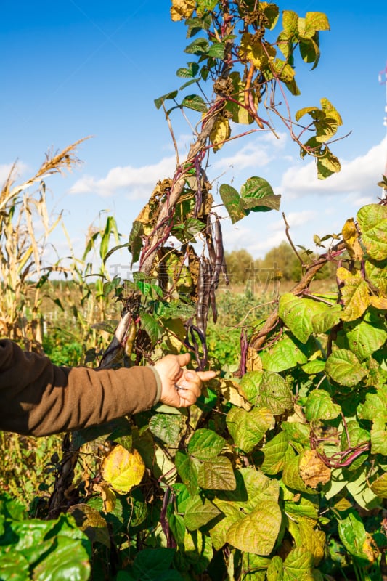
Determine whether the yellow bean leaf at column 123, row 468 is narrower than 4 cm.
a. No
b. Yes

a

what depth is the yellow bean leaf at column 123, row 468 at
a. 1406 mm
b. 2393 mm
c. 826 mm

a

